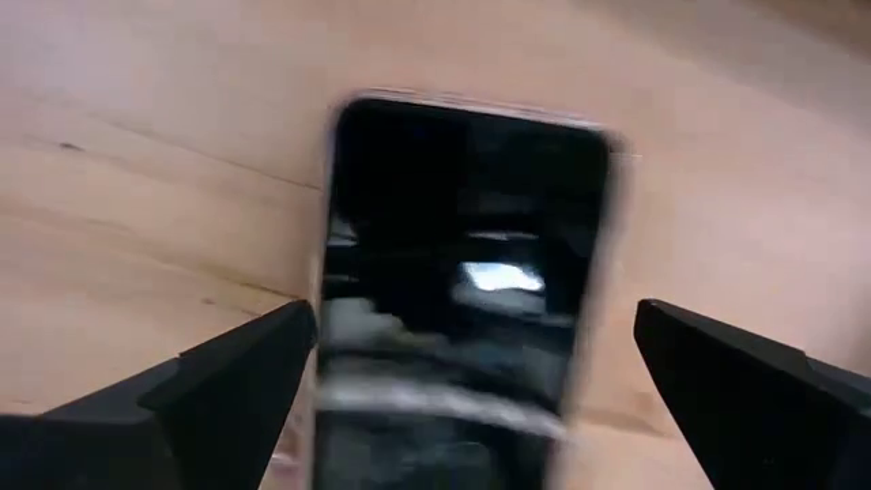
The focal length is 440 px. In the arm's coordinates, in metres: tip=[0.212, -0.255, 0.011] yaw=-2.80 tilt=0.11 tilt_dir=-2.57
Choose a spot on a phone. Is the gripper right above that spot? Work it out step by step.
Phone: pixel (456, 285)
Where the gripper would land: (467, 293)
Offset right in the image ~ -0.003 m
Offset up in the image ~ 0.002 m
Image right, in the arm's axes = (cos(yaw), sin(yaw)) = (cos(-2.80), sin(-2.80)) = (-0.942, -0.335)
Image up, in the arm's axes = (-sin(yaw), cos(yaw)) = (0.335, -0.942)
Move = offset right * image right + offset up * image up = -0.003 * (-0.942, -0.335) + 0.002 * (0.335, -0.942) = (0.003, -0.001) m
Goal = tip + move = (0.212, -0.255) + (0.003, -0.001) = (0.215, -0.256) m
Distance to move = sqrt(0.003**2 + (-0.001)**2) = 0.003 m
Lined up (within 0.02 m)? 0.003 < 0.02, so yes
